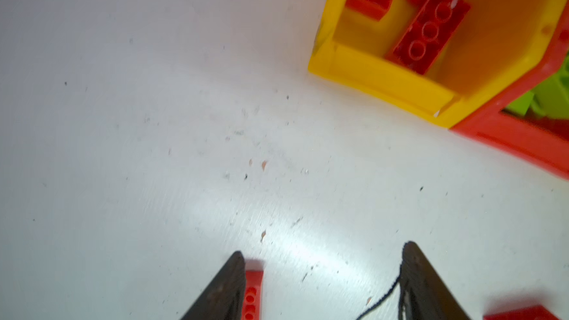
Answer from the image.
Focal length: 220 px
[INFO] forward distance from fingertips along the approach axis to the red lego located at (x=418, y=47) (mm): 122
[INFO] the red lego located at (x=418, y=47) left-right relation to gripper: right
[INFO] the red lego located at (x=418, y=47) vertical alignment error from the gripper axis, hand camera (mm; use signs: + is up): 72
